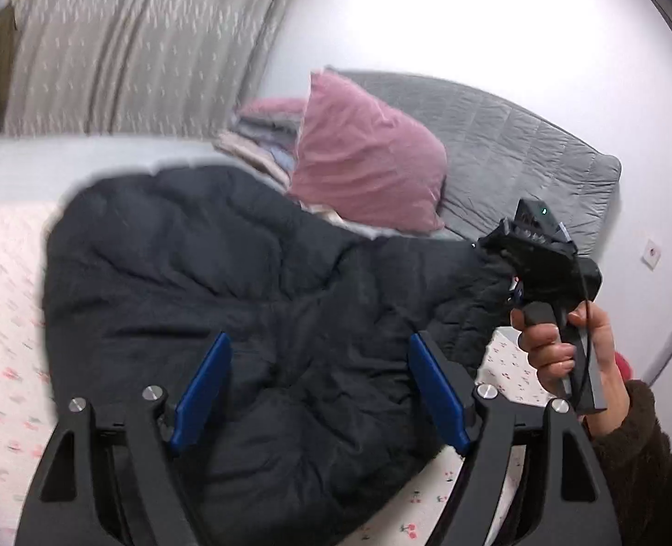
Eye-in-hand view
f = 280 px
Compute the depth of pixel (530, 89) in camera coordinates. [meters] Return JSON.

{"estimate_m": 0.837}

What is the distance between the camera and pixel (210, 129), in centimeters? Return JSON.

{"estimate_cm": 204.0}

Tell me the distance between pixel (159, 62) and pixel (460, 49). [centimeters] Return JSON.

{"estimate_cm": 202.4}

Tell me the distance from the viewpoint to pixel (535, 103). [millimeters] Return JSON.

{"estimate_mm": 843}

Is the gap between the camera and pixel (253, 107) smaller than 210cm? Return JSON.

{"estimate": true}

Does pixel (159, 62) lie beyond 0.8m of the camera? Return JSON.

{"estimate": true}

